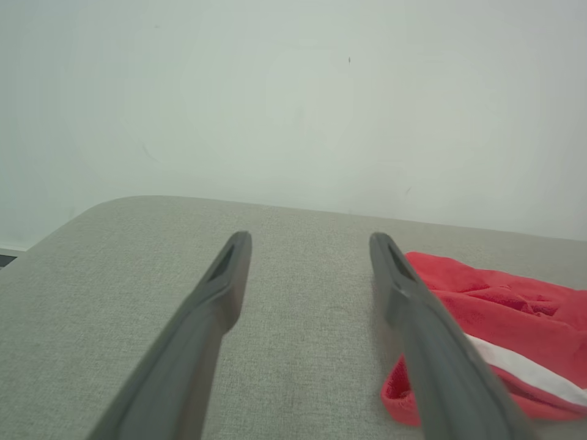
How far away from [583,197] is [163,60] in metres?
0.99

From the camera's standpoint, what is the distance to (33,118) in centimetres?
62.7

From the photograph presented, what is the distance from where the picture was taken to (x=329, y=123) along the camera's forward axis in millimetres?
621

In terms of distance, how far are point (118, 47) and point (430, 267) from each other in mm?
670

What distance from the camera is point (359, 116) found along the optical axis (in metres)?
0.61

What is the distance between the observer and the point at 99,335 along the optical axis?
0.791 ft

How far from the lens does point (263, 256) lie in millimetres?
350

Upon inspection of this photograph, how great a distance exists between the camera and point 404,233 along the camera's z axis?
1.465 ft

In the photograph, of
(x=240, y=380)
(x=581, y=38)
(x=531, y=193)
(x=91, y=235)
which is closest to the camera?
(x=240, y=380)

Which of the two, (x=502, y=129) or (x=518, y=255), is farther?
(x=502, y=129)

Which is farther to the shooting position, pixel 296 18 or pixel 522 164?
pixel 522 164

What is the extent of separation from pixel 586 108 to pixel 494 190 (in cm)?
24.0

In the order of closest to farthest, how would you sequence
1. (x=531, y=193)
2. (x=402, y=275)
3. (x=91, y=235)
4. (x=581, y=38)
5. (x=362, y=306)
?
1. (x=402, y=275)
2. (x=362, y=306)
3. (x=91, y=235)
4. (x=581, y=38)
5. (x=531, y=193)

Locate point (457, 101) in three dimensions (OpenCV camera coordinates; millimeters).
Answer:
(333, -242, 594)

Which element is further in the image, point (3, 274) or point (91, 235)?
point (91, 235)

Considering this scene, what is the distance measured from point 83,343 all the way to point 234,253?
224 mm

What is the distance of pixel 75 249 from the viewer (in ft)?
1.16

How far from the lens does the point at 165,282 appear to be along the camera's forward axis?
0.30 meters

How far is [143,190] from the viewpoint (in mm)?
690

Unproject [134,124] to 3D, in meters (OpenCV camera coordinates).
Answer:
(-0.335, -0.203, 0.630)

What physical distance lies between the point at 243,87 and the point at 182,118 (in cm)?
14.3

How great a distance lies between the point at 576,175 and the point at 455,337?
2.821ft

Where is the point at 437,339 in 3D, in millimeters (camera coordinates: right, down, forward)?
(33, 28, 66)
